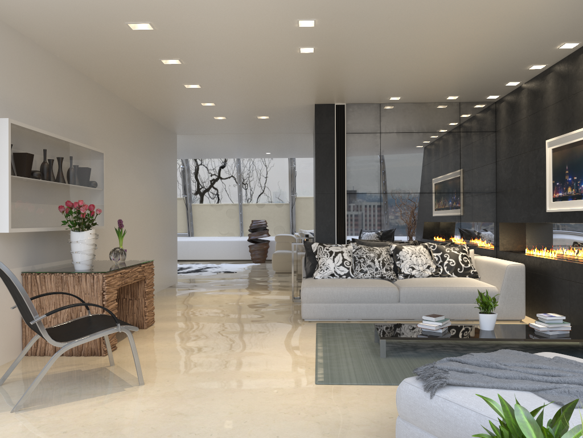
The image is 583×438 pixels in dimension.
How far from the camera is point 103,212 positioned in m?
5.93

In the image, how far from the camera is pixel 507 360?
257 centimetres

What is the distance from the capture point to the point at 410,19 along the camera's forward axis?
4279mm

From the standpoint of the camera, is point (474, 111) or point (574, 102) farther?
point (474, 111)

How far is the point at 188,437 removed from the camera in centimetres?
281

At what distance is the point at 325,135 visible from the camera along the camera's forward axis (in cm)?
736

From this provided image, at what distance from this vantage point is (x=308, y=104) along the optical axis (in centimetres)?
741

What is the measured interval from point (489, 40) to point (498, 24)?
39 cm

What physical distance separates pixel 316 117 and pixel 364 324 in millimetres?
3145

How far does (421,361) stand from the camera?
13.9 feet

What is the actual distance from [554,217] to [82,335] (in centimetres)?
488

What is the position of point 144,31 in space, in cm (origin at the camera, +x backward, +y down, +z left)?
(-452, -168, 132)

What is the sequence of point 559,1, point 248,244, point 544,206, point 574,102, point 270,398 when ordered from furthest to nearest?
point 248,244, point 544,206, point 574,102, point 559,1, point 270,398

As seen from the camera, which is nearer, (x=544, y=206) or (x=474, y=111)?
(x=544, y=206)

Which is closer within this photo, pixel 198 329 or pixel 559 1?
pixel 559 1

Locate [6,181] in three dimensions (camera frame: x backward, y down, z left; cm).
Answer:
(-407, -30, 230)

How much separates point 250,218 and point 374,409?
40.6ft

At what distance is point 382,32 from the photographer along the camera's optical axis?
4573 millimetres

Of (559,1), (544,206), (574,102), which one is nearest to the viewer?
(559,1)

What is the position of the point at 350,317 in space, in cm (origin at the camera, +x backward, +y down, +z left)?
(-595, 116, -69)

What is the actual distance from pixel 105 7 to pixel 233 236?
11729 mm

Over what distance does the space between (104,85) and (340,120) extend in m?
3.24

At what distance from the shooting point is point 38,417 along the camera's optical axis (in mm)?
3108
